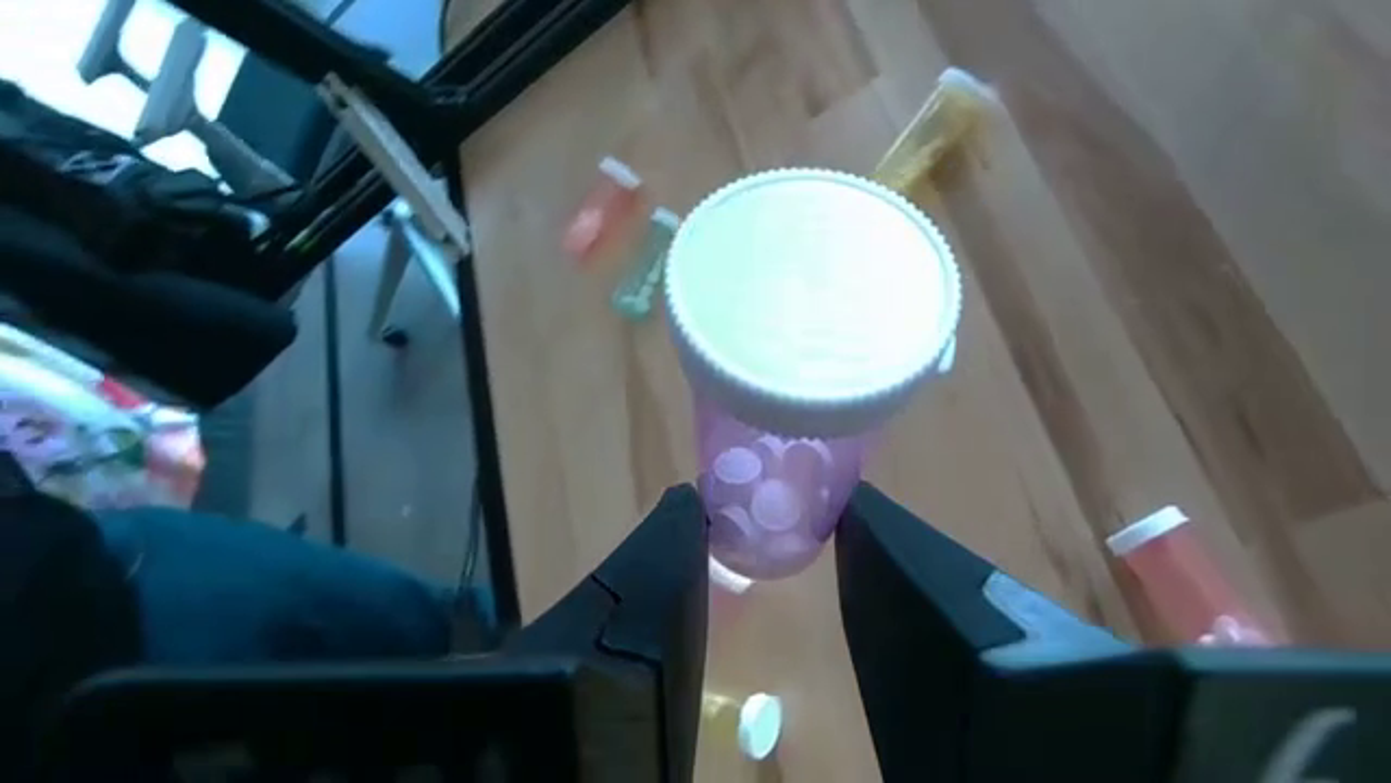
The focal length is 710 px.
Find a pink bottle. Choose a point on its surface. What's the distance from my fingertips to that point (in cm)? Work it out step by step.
Where the fingertips would meet: at (778, 513), depth ≈ 10.9 cm
Pink bottle: at (1189, 594), depth ≈ 25.3 cm
Forward = object depth - fingertip depth = 25.3 - 10.9 = 14.4 cm
Right of the fingertips ≈ 16.3 cm
Down from the fingertips ≈ 5.4 cm
Total distance = √(forward² + right² + down²) = √(14.4² + 16.3² + 5.4²) = 22.4 cm
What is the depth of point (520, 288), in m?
0.49
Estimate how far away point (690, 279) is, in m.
0.07
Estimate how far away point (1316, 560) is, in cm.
23.9
